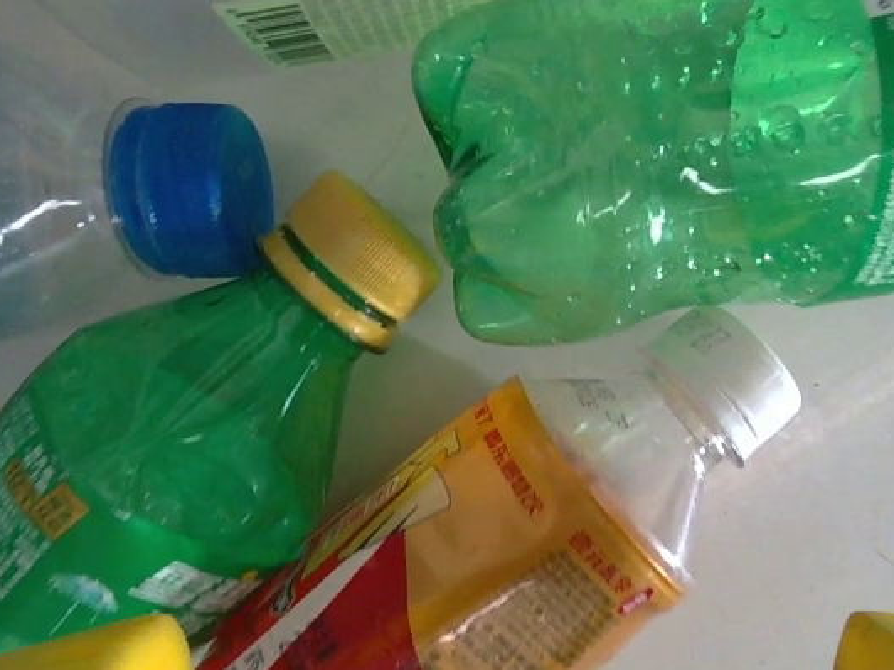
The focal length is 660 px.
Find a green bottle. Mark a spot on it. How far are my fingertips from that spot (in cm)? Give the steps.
Where the fingertips would meet: pixel (512, 649), depth: about 9.4 cm
Green bottle: pixel (150, 475), depth: about 11.1 cm
Ahead = object depth - fingertip depth = 11.1 - 9.4 = 1.7 cm
Right of the fingertips: about -6.1 cm
Down from the fingertips: about -2.3 cm
Straight-line distance = sqrt(ahead^2 + right^2 + down^2) = sqrt(1.7^2 + (-6.1)^2 + (-2.3)^2) = 6.7 cm
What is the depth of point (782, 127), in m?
0.100
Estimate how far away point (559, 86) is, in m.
0.106
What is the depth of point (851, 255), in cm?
10.8
